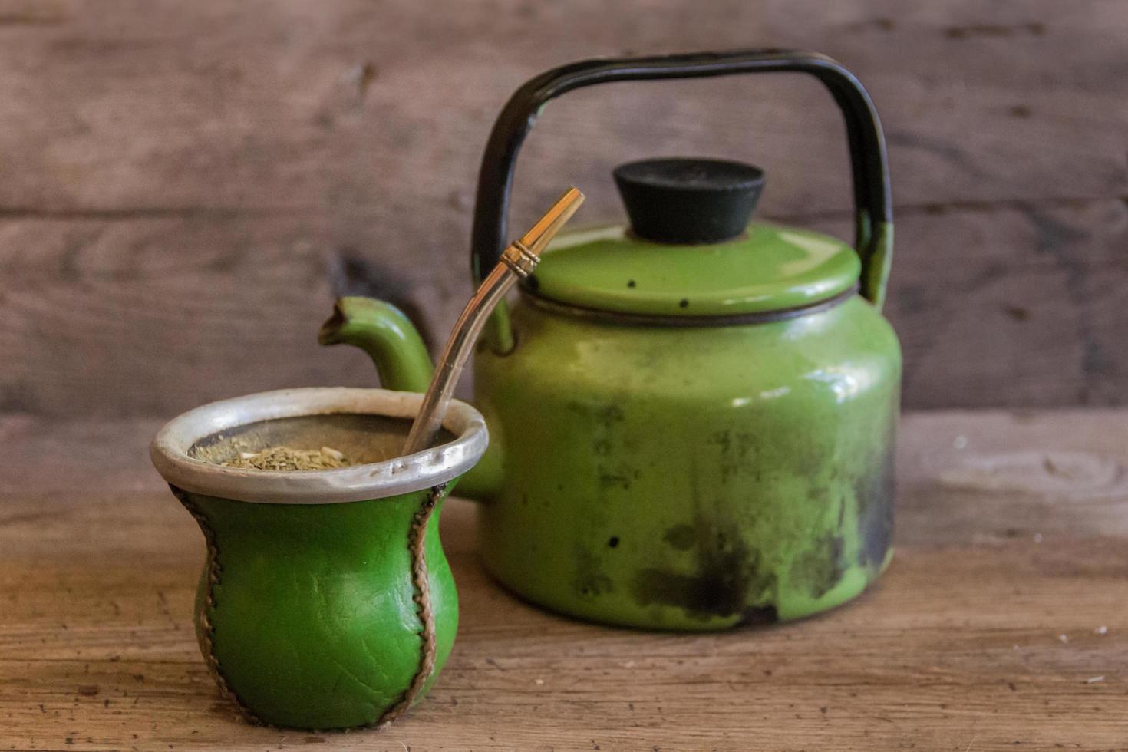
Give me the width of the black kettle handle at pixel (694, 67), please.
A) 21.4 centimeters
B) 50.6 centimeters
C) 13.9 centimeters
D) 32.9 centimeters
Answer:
C
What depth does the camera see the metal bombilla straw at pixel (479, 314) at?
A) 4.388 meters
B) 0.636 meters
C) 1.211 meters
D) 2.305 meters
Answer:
B
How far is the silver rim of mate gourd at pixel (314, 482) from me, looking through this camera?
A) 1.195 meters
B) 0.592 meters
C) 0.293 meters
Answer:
B
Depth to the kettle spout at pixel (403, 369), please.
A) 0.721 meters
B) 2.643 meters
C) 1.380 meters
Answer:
A
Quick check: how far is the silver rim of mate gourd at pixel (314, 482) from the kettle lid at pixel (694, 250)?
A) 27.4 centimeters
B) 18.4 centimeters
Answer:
B
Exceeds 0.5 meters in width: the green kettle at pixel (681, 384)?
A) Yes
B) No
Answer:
B
